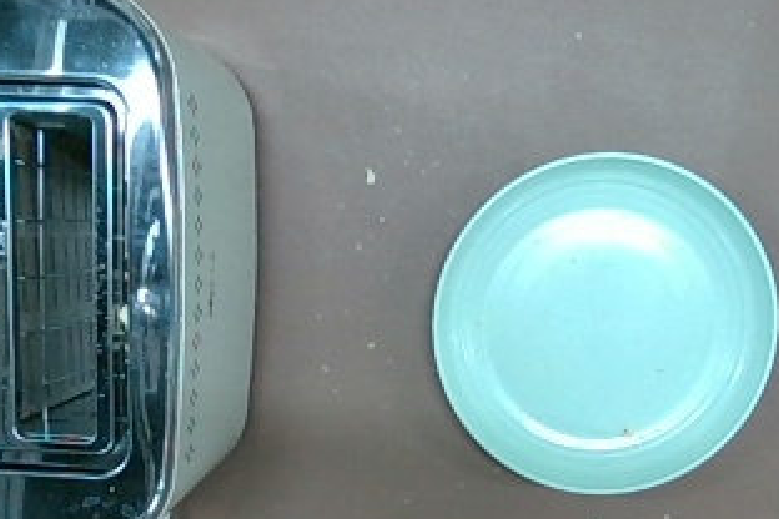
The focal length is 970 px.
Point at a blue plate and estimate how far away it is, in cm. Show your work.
Position in the image: (607, 320)
Edges: (435, 323), (777, 323)
Apparent span = 777 − 435 = 342 px
Actual span ≈ 19.7 cm
Depth = focal length × actual span / apparent span = 970 × 19.7 / 342 = 55.9 cm
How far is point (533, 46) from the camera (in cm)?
55.5
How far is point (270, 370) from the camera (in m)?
0.594
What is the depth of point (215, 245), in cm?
47.1
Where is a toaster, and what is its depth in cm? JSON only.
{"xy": [101, 133], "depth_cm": 39.3}
